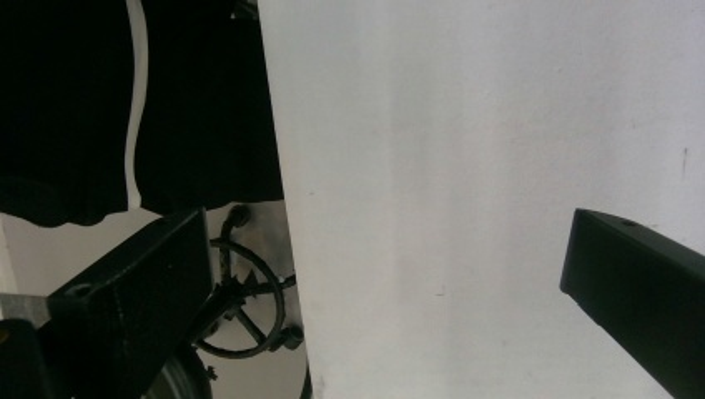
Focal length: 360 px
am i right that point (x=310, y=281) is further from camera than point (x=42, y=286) No
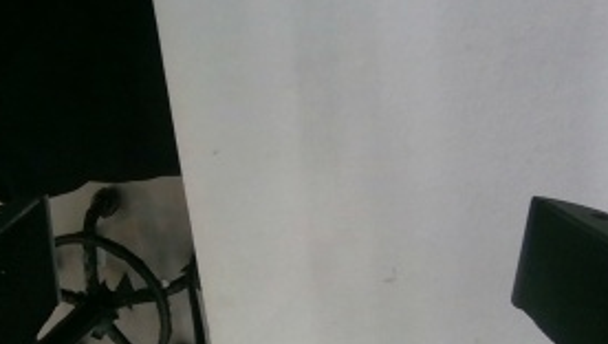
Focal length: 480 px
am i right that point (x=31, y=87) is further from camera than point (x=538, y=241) Yes
